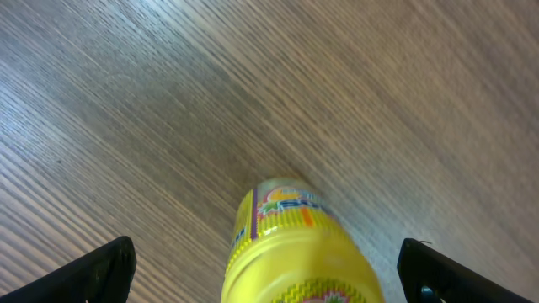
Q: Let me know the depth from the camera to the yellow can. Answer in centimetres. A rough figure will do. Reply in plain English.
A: About 9 centimetres.
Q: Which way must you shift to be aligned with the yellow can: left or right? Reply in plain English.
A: The answer is right.
